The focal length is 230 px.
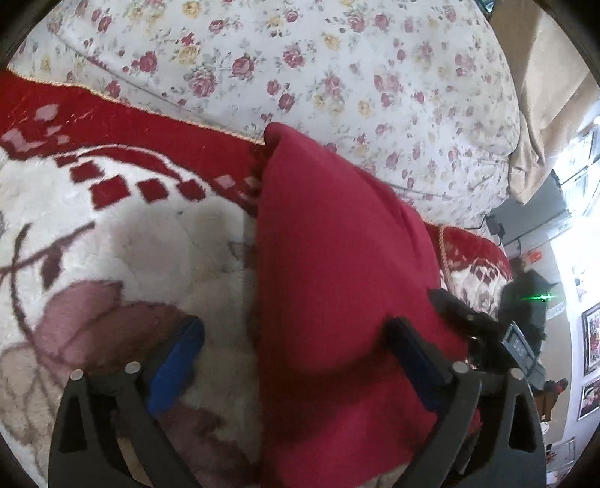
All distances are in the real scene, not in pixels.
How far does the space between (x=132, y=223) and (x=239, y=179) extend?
106 mm

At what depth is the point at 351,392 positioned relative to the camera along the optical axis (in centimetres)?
9.6

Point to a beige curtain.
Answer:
(543,93)

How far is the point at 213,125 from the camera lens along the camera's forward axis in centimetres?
22.7

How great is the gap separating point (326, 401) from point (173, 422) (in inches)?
2.94

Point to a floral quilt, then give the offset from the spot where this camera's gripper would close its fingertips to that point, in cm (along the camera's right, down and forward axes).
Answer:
[337,74], offset (5.2, -26.0, 9.6)

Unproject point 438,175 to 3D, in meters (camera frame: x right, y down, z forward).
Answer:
(0.294, -0.158, 0.393)

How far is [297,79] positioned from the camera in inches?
8.56

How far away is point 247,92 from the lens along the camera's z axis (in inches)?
8.34

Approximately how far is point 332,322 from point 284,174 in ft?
0.314

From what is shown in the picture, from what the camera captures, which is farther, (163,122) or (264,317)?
(163,122)

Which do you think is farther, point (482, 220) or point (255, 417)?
point (482, 220)

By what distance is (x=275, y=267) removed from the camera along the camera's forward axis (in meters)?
0.123

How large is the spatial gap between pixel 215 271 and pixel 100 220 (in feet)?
0.268

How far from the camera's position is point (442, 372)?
0.221 ft

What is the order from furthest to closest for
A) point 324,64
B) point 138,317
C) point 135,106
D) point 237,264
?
point 324,64
point 135,106
point 237,264
point 138,317

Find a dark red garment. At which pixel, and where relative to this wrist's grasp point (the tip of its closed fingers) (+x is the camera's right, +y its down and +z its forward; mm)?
[337,269], offset (21, -25, -13)

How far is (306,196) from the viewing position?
13.6 centimetres

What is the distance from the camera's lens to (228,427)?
0.291 feet

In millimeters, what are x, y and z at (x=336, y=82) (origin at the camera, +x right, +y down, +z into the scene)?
(51, -216, 233)
